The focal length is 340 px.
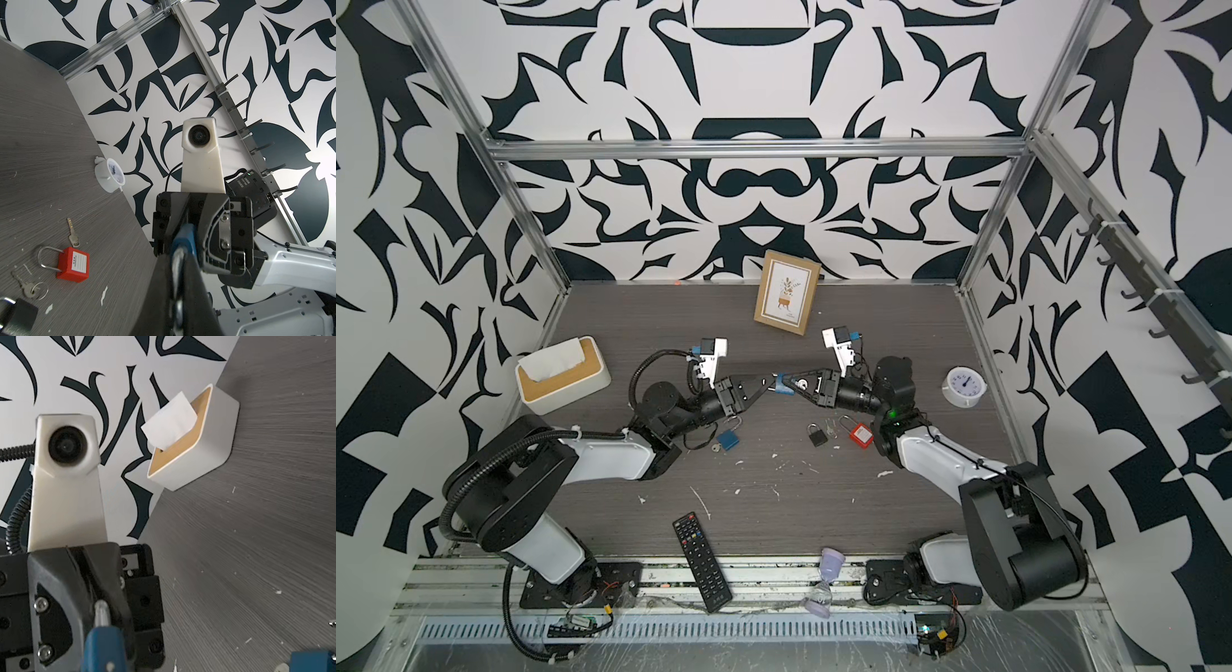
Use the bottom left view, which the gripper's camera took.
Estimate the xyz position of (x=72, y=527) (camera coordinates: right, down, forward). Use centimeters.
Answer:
(-5.7, 1.3, 18.9)

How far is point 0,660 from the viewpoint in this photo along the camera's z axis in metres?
0.171

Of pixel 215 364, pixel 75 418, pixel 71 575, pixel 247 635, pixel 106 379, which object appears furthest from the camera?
pixel 215 364

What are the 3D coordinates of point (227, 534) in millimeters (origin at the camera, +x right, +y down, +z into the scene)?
(74, 38, 482)

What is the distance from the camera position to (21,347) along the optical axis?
0.640 m

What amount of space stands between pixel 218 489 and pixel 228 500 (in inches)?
1.52

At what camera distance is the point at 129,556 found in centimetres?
20.9

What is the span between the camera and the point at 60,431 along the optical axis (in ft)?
0.576

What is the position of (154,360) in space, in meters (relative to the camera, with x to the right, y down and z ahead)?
(-0.037, -0.297, 0.744)

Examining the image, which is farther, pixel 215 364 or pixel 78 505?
pixel 215 364

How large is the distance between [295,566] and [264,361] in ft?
1.188

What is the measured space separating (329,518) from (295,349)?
288mm

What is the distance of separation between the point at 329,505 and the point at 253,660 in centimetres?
16.2

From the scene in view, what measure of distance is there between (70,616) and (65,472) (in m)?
0.081

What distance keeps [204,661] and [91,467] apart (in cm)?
31.0

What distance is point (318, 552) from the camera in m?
0.349

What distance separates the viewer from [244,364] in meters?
0.651

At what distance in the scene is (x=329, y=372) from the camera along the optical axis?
445 millimetres

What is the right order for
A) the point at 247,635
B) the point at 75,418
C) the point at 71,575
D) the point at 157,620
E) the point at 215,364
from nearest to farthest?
the point at 71,575 < the point at 75,418 < the point at 157,620 < the point at 247,635 < the point at 215,364

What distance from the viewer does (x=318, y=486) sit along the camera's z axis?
383 millimetres

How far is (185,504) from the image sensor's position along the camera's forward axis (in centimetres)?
62.2

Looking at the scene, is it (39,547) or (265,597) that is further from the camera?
(265,597)

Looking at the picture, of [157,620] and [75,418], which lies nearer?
[75,418]
